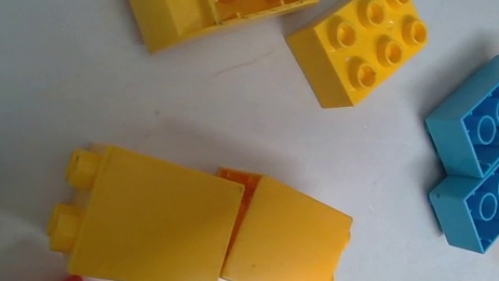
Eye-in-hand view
the move from the flat-backed yellow brick seen at (151, 217) to the six-stud yellow brick seen at (362, 39) in camera left/right, up/down, forward/back?
A) 6 centimeters right, 6 centimeters up and 5 centimeters forward
B) 6 centimeters right, 6 centimeters down and 5 centimeters forward
C) 6 centimeters left, 6 centimeters down and 5 centimeters forward
D) 6 centimeters left, 6 centimeters up and 5 centimeters forward
A)
Looking at the gripper camera image, is the six-stud yellow brick seen at (362, 39) narrower than 2 centimeters?
A) No
B) Yes
A)
